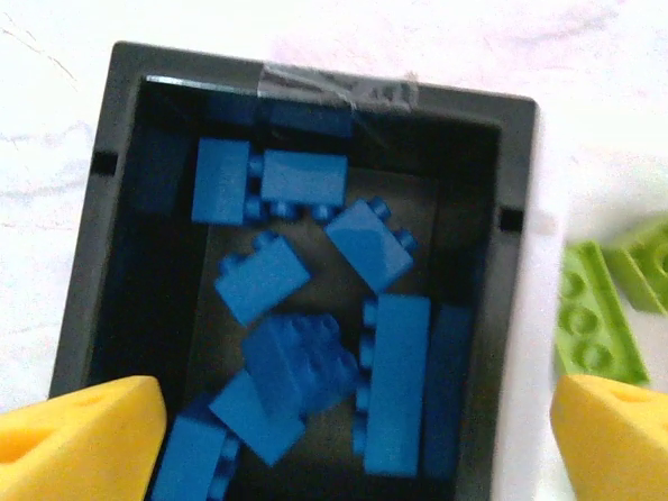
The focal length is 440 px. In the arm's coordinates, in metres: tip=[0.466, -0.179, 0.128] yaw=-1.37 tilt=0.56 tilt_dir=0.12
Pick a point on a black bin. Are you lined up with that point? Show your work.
Black bin: pixel (110, 187)
Where the gripper would land: (344, 346)
Gap right in the image ≈ -0.065 m
Gap up in the image ≈ 0.051 m
Image right, in the arm's axes = (cos(yaw), sin(yaw)) = (cos(-1.37), sin(-1.37)) = (0.199, -0.980)
Image up, in the arm's axes = (-sin(yaw), cos(yaw)) = (0.980, 0.199)
Move = gap right · image right + gap up · image up = -0.065 · (0.199, -0.980) + 0.051 · (0.980, 0.199) = (0.037, 0.074) m
Target = tip + move = (0.466, -0.179) + (0.037, 0.074) = (0.503, -0.105) m
Distance to move = √(0.037² + 0.074²) = 0.083 m
Lined up (within 0.02 m)? 0.083 ≥ 0.02, so no
